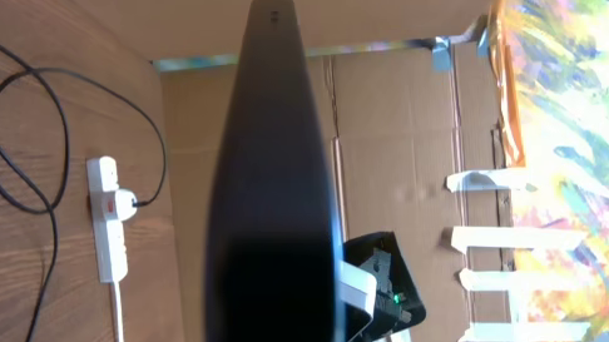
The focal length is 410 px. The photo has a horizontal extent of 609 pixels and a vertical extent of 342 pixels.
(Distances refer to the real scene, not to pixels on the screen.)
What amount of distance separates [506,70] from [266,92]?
1.144 metres

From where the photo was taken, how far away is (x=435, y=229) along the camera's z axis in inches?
41.82

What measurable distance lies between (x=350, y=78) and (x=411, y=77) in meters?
0.156

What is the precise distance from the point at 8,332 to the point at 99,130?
36.9cm

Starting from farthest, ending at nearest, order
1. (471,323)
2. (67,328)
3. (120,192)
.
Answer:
1. (471,323)
2. (120,192)
3. (67,328)

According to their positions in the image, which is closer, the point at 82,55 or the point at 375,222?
the point at 82,55

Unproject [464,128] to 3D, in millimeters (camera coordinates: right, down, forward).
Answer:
(405, -108, 1065)

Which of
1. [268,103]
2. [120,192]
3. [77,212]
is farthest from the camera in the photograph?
[120,192]

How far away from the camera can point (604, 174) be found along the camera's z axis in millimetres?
1072

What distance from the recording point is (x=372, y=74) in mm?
1067

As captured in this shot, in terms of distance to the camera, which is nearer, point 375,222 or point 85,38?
point 85,38

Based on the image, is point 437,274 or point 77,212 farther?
point 437,274

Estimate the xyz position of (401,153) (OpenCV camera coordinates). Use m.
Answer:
(0.247, -0.044, 1.064)

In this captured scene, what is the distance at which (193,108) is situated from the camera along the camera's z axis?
1065 millimetres

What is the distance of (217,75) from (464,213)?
2.389 ft

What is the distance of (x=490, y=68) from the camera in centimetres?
106.9

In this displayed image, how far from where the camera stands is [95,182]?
25.09 inches

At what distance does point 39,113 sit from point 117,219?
19.4cm

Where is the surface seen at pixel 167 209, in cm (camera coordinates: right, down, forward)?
(-34.8, 9.8, 101.1)

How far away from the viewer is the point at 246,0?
2.422 feet

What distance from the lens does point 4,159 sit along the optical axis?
1.498ft

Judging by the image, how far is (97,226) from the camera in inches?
25.27

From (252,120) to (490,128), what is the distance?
111.0cm
